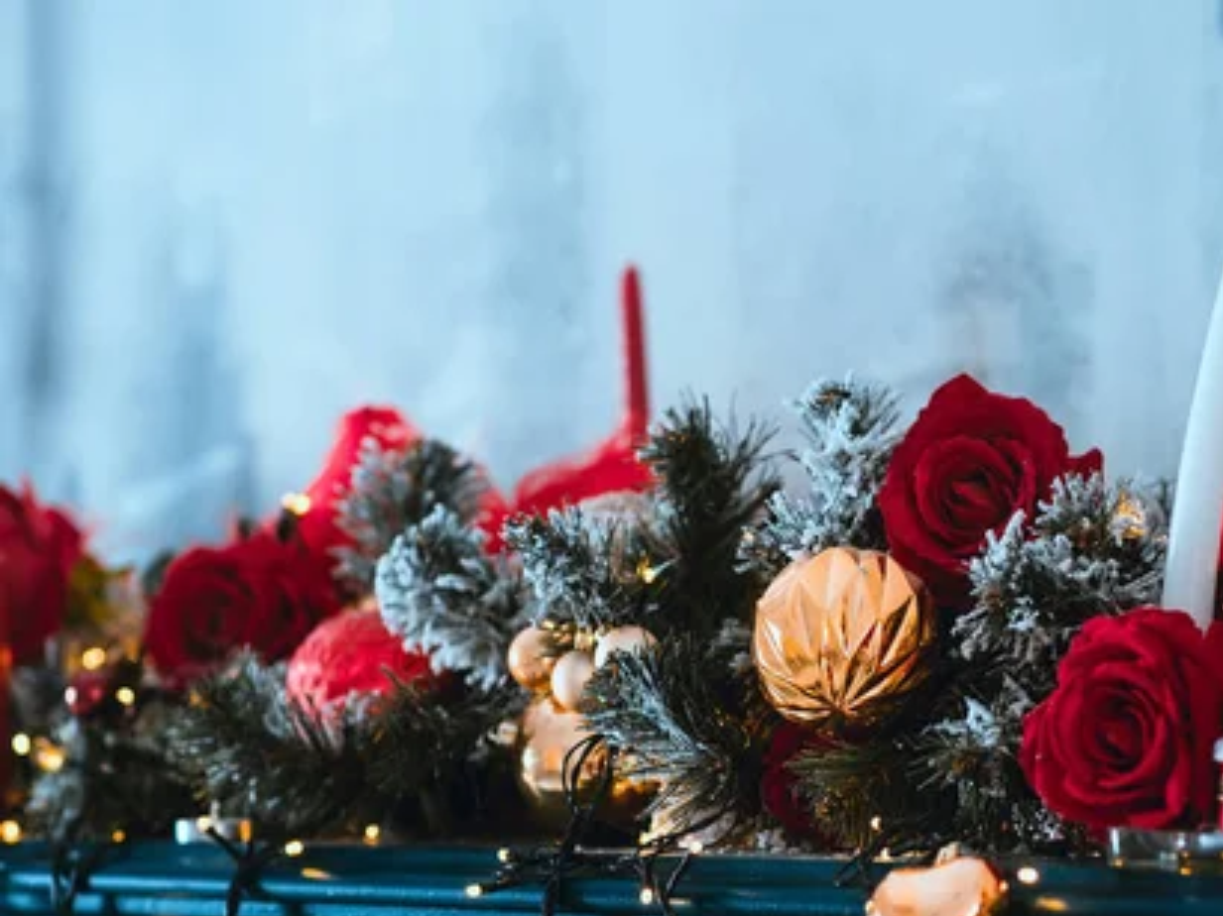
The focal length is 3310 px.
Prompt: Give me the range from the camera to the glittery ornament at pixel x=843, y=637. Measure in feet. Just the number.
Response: 4.8

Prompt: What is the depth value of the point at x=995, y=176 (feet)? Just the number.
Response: 6.0

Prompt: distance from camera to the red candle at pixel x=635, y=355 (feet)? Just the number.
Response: 6.2

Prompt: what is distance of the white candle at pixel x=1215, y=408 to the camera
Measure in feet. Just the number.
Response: 4.8

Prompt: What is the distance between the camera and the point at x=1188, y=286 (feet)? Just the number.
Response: 5.8

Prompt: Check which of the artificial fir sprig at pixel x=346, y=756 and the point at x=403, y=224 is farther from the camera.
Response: point at x=403, y=224

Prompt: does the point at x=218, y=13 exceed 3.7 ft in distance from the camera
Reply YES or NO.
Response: YES

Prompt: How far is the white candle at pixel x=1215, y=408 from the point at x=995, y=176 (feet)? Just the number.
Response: 1.3

